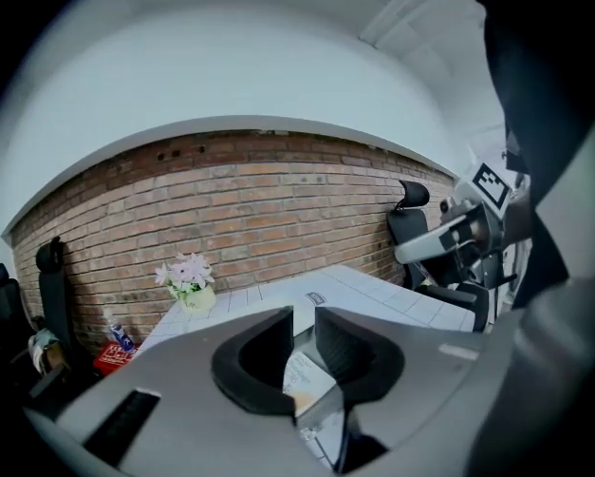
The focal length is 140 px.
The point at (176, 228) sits 49.3 cm from the camera.
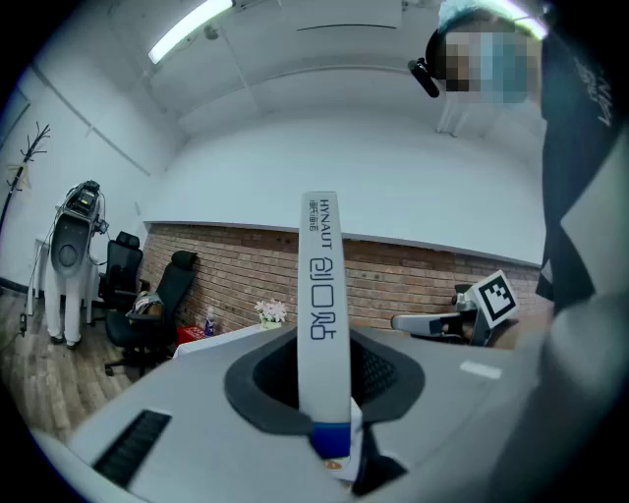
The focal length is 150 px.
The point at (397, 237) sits 84.1 cm from the camera.
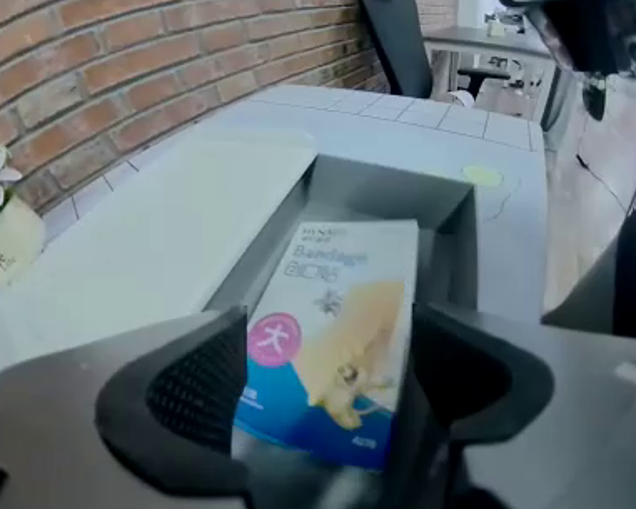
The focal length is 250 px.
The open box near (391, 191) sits 19.4 cm from the camera.
